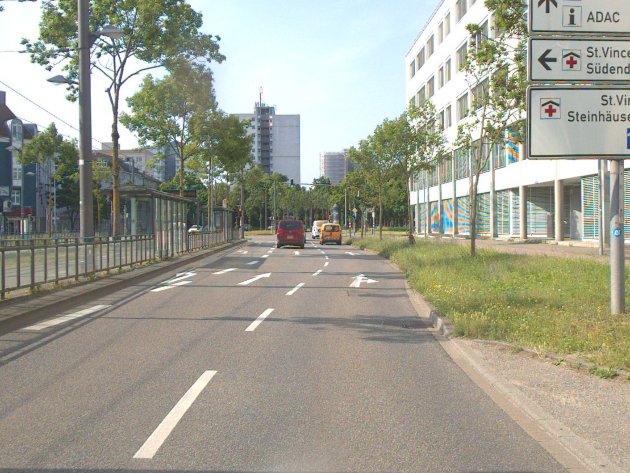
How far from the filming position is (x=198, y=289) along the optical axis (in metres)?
17.1

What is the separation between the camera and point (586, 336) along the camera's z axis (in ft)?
31.1

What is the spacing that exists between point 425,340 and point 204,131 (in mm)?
25956

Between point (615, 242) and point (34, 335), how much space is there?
24.4 metres

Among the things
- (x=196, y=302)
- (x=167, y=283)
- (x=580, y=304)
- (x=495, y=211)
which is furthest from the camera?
(x=495, y=211)

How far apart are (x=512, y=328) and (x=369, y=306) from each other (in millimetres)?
4581

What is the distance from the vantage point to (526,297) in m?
12.3

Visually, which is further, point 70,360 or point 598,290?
point 598,290

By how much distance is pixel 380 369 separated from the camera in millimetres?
8029

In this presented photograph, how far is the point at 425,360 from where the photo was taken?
28.7 feet

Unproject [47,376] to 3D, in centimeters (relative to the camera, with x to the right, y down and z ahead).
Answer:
(-277, 138, 751)

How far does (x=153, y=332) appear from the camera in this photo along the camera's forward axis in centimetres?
1041

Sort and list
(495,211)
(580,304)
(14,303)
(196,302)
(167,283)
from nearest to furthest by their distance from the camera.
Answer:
(580,304) → (14,303) → (196,302) → (167,283) → (495,211)

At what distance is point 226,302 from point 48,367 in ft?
22.1

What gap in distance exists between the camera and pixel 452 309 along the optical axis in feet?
38.6

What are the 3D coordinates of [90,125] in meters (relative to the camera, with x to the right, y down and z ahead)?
(-5.62, -2.63, 18.06)

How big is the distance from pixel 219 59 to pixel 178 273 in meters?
6.86

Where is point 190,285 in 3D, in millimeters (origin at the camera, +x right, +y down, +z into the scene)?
(-3160, 1177, 18346)

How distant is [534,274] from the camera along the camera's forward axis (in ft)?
53.6

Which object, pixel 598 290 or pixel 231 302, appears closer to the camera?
pixel 598 290

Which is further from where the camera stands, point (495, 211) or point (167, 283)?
point (495, 211)

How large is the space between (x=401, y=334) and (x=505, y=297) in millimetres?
2619

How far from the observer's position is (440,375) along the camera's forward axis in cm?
778
